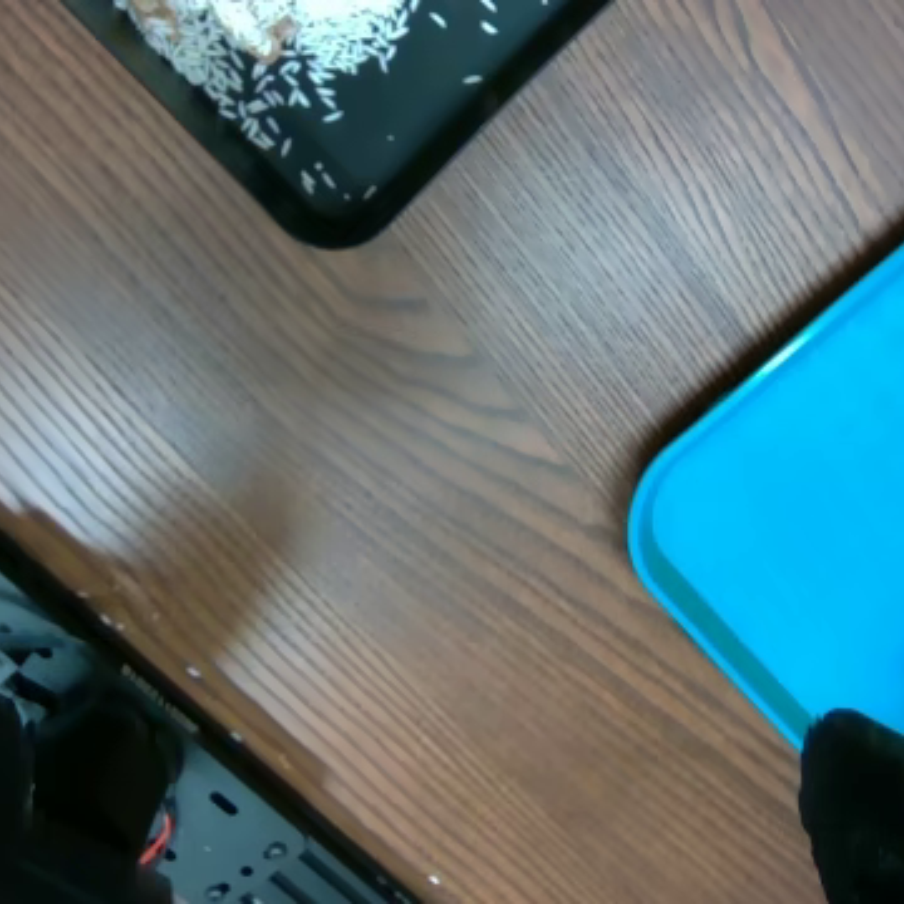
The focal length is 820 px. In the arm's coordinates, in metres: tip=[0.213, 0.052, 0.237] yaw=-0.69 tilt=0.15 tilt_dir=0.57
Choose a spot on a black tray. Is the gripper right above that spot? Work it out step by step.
Black tray: pixel (350, 99)
Going straight down, the gripper lands at: (393, 345)
Error right in the image ≈ -0.015 m
Error up in the image ≈ 0.092 m
Image right, in the arm's axes = (cos(yaw), sin(yaw)) = (cos(-0.69), sin(-0.69)) = (0.771, -0.637)
Image up, in the arm's axes = (-sin(yaw), cos(yaw)) = (0.637, 0.771)
Move = error right × image right + error up × image up = -0.015 × (0.771, -0.637) + 0.092 × (0.637, 0.771) = (0.047, 0.080) m
Target = tip + move = (0.213, 0.052) + (0.047, 0.080) = (0.260, 0.132) m
Length of the move = √(0.047² + 0.080²) = 0.093 m
Lined up (within 0.02 m)? 0.093 ≥ 0.02, so no
